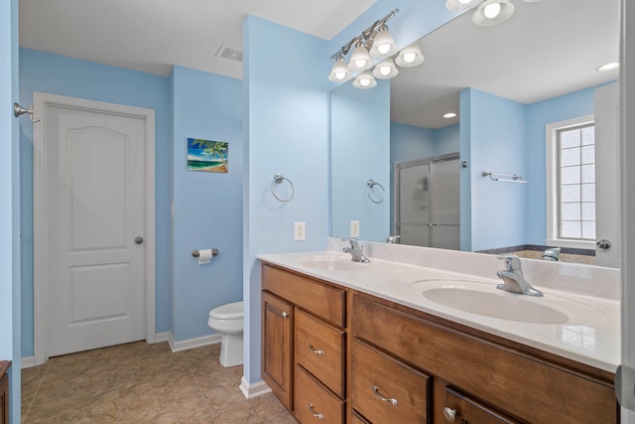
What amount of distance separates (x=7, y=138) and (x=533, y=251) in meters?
1.96

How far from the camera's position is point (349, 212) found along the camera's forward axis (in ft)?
7.22

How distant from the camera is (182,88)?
275 cm

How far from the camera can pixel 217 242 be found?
2.90 m

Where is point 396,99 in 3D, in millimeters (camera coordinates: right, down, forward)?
(476, -676, 1888)

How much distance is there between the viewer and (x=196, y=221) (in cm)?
280

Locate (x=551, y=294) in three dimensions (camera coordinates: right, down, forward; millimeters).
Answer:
(806, 284, 1080)

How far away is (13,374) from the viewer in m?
1.12

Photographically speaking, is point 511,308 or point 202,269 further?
point 202,269

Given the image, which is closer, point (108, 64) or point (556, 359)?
point (556, 359)

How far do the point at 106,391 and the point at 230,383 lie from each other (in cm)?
79

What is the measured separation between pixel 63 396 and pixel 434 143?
2722 mm

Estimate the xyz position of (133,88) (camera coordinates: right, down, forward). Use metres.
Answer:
(-1.66, -1.11, 2.82)

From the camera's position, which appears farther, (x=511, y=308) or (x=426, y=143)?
(x=426, y=143)

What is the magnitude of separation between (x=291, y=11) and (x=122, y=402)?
264 cm

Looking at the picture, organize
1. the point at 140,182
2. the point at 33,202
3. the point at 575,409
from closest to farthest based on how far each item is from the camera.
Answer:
the point at 575,409
the point at 33,202
the point at 140,182

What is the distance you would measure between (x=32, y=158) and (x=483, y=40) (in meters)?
3.15

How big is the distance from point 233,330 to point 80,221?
163 cm

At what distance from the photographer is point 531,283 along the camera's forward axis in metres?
1.18

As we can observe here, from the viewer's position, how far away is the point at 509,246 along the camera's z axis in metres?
1.29

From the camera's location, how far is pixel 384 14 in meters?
1.84

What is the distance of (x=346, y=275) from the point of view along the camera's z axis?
1.38 m

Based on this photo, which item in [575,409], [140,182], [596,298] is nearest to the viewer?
[575,409]
